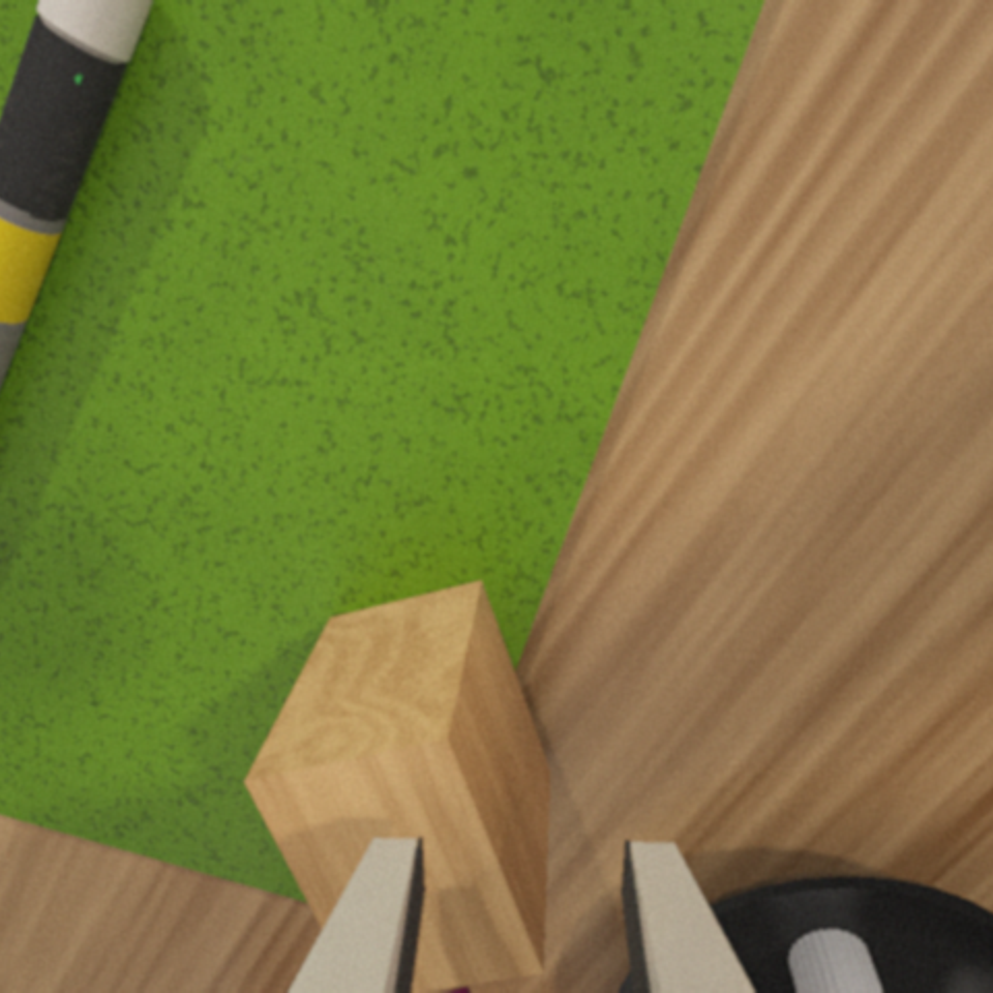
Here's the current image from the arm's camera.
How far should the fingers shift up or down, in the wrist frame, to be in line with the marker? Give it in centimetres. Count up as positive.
+6.7
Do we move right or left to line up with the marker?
left
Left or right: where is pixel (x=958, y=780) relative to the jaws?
right
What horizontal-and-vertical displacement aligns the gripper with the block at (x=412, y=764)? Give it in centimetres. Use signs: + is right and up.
-1.4, +0.9
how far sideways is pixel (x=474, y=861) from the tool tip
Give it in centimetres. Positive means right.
-0.7
